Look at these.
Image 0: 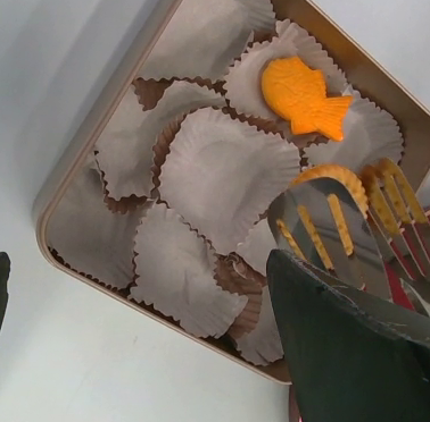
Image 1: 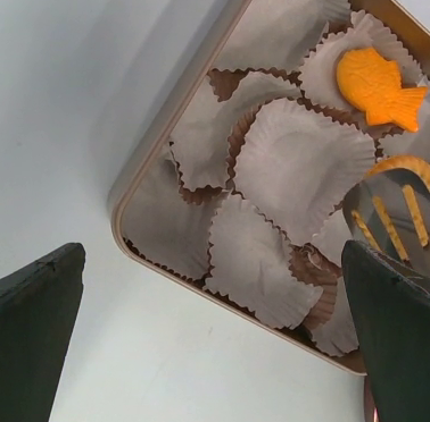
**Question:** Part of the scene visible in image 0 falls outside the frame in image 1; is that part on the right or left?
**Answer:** right

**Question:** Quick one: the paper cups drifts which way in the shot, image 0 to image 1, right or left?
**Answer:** right

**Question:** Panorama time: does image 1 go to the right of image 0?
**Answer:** no

